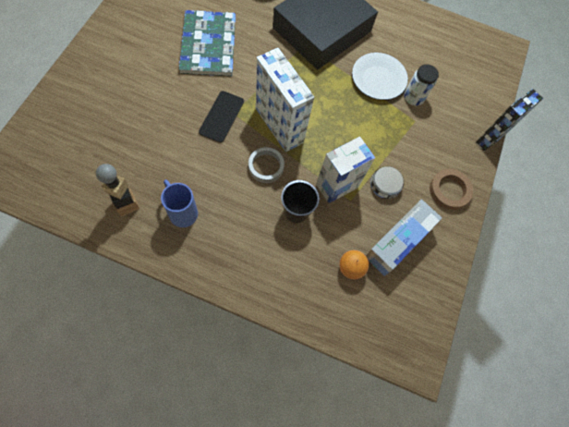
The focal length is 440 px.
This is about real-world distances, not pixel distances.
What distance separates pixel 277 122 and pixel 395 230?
0.41m

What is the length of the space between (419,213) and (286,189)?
339 mm

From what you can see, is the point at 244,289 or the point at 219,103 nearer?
the point at 244,289

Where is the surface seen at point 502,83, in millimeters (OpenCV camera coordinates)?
(672, -400, 1359)

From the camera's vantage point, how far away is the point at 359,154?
103.5cm

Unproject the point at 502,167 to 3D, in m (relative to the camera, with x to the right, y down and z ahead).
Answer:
(1.130, -0.236, 2.276)

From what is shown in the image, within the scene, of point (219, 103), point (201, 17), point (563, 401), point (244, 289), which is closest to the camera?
point (244, 289)

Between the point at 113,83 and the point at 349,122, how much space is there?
0.68m

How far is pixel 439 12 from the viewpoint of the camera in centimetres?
144.3

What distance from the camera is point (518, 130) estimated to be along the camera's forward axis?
7.760 feet

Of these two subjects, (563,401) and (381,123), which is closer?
(381,123)

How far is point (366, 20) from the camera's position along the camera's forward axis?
1.30 meters

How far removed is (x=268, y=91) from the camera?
1.11 m

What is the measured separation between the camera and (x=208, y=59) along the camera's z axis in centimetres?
128.6

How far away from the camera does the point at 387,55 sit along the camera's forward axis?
1336mm

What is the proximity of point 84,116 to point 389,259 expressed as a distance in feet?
2.94

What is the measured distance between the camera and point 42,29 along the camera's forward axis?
2.37 m

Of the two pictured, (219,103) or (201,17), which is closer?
(219,103)

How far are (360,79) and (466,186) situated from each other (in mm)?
434

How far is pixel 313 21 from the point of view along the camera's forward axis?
1.28 metres

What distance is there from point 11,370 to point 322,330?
1426 mm

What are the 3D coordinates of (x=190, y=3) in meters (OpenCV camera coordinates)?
(-0.293, -0.657, 1.379)

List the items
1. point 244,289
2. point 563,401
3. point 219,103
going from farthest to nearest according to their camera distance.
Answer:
point 563,401, point 219,103, point 244,289
